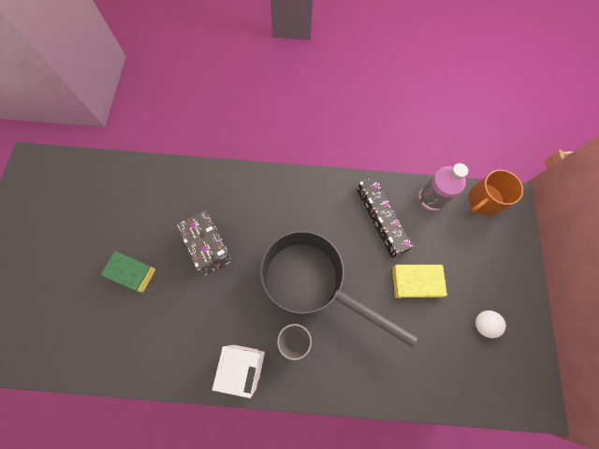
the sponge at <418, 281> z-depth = 749mm
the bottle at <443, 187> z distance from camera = 730mm
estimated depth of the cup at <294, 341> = 734mm
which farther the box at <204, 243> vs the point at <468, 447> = the point at <468, 447>
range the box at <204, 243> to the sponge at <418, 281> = 474mm
